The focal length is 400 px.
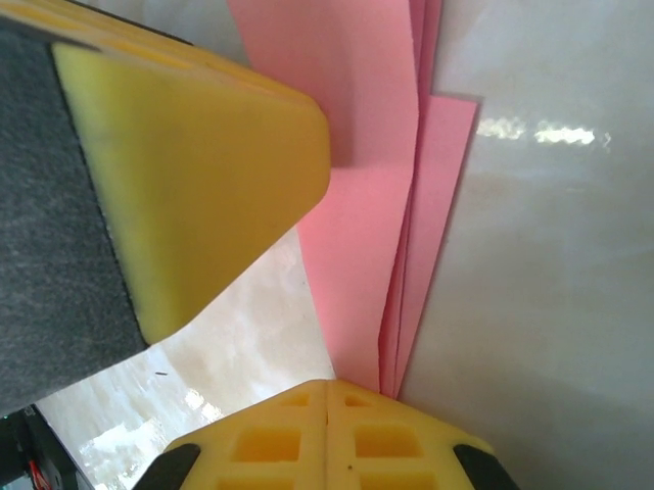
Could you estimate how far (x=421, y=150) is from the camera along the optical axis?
0.067m

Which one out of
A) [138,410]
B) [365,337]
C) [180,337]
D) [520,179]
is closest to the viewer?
[520,179]

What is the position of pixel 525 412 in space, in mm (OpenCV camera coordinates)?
(33, 27, 67)

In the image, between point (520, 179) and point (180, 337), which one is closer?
point (520, 179)

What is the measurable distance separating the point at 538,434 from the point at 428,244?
3.6 centimetres

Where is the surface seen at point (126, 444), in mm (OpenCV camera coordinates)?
(-104, 101, 206)

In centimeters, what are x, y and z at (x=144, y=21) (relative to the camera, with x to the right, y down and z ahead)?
(-5.1, -6.4, 11.1)

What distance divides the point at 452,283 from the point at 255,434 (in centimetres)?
4.3

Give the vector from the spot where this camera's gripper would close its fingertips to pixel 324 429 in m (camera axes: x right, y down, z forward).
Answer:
(-0.001, -0.005, -0.025)

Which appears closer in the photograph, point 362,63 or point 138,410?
point 362,63

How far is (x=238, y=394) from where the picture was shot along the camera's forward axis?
12.3 cm

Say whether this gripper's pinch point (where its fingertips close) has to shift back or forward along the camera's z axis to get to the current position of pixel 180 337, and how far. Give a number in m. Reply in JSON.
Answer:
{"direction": "forward", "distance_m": 0.047}

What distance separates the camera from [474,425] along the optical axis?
0.073m

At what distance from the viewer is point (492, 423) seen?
7.1 centimetres

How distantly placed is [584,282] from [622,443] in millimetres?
25

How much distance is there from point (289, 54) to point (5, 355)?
0.068 metres

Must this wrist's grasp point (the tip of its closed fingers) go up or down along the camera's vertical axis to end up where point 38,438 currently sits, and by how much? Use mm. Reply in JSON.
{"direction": "down", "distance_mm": 116}

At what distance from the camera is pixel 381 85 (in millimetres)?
68

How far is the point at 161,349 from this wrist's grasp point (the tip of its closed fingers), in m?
0.086

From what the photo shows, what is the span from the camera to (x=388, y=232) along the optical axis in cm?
7.4

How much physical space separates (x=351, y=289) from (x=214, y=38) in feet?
0.222

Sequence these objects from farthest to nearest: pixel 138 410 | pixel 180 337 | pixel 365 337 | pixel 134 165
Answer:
1. pixel 138 410
2. pixel 180 337
3. pixel 365 337
4. pixel 134 165

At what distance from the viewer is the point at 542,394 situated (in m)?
0.064

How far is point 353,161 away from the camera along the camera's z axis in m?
0.075

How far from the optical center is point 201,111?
40 millimetres

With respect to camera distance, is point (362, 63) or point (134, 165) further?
point (362, 63)

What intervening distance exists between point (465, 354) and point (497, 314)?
0.010m
